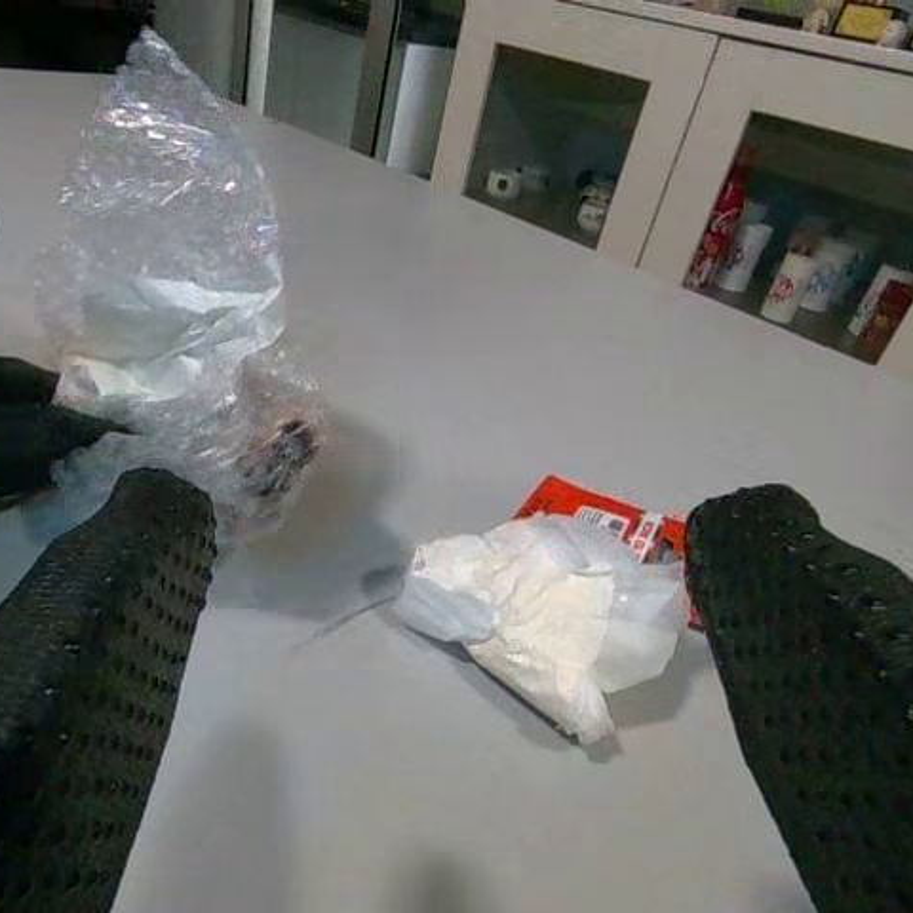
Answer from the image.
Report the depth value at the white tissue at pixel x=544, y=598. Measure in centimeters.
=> 20.2 centimeters
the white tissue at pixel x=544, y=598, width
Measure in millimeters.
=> 63 millimeters
